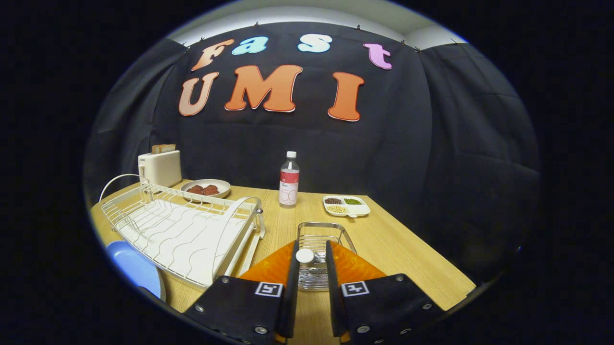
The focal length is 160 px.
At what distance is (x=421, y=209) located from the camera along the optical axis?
69.2cm

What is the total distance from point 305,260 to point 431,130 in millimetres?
950

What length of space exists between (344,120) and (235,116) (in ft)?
1.661

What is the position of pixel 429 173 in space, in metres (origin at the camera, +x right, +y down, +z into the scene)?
(0.634, -0.034, 0.667)

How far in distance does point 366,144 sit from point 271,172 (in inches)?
18.42

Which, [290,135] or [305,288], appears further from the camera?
[290,135]

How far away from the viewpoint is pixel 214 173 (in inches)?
26.67

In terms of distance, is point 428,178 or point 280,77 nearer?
point 280,77

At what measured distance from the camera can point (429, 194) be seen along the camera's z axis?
2.142 feet

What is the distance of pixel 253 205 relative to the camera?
32.0 cm

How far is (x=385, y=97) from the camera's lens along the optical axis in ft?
2.112

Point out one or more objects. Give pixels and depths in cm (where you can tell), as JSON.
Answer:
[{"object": "blue plate", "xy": [136, 269]}, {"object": "water bottle", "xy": [289, 179]}, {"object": "toaster", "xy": [160, 166]}, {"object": "wire basket", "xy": [320, 230]}, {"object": "white dish rack", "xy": [182, 230], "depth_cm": 24.8}]

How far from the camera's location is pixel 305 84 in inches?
23.89

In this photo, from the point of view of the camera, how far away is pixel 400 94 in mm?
632

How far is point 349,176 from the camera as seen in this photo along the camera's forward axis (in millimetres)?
733

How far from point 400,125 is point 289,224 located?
754 millimetres

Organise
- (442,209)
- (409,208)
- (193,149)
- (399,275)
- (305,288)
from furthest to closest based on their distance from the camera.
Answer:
(409,208)
(193,149)
(442,209)
(305,288)
(399,275)

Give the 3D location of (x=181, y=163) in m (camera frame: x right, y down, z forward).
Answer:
(-0.718, -0.096, 0.651)
